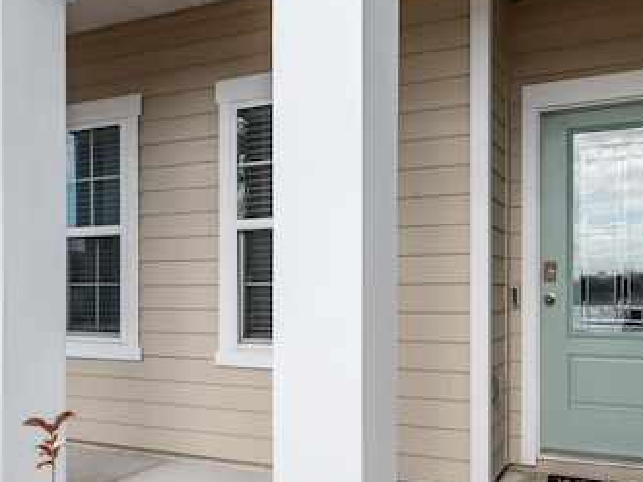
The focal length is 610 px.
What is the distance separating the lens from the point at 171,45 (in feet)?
13.3

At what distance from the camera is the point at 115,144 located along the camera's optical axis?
4.27 meters

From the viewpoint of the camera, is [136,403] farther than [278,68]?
Yes

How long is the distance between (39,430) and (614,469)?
9.29ft

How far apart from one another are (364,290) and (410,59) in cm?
182

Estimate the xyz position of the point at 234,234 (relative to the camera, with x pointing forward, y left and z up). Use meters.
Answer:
(3.70, 0.51, 0.03)

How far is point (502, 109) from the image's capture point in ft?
10.9

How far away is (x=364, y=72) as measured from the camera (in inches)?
74.9

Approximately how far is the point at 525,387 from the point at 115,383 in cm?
261

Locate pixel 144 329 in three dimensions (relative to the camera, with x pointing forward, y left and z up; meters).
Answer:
(3.99, 1.13, -0.58)

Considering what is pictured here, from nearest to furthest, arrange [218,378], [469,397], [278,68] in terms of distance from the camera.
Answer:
[278,68]
[469,397]
[218,378]

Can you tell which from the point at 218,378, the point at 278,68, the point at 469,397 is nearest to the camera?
the point at 278,68

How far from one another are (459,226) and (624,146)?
3.49 ft

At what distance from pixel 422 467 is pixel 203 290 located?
5.54 feet

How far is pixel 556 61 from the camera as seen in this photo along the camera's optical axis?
3.38m

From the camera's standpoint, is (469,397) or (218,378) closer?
(469,397)

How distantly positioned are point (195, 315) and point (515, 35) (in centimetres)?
250

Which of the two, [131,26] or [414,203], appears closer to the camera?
[414,203]

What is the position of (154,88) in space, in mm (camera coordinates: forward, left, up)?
(4105, 1058, 959)

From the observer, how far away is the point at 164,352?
12.8 feet

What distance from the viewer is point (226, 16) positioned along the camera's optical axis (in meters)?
3.88

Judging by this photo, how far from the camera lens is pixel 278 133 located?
2.00 m

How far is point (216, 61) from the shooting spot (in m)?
3.88
